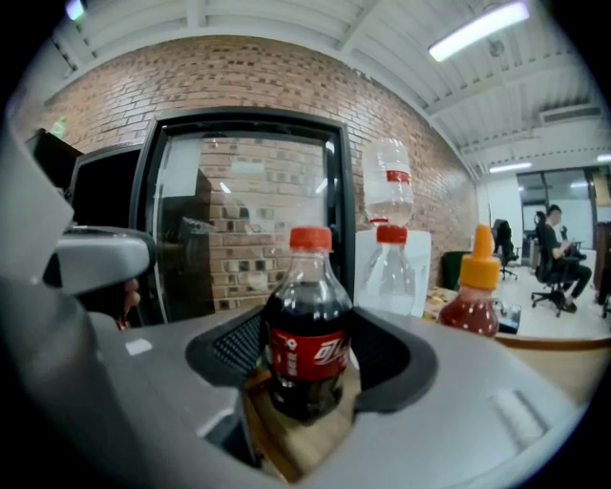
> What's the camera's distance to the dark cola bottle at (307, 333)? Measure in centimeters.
7
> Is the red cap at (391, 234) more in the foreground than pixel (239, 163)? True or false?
true
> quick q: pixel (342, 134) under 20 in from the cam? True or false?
true
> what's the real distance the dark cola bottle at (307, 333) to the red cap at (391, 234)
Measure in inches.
4
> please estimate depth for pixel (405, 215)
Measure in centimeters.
59
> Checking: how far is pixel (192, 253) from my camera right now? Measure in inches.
8
